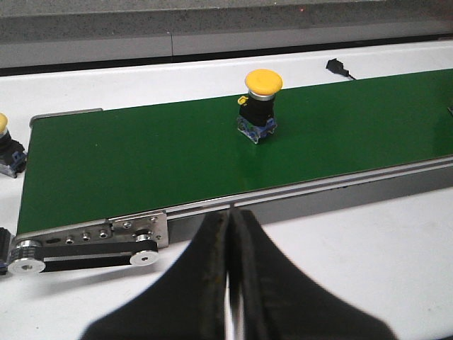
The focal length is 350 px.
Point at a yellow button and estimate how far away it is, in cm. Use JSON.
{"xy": [262, 81], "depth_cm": 33.3}
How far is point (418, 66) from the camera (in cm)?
63.6
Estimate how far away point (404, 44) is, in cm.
68.3
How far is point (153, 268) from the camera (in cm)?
35.9
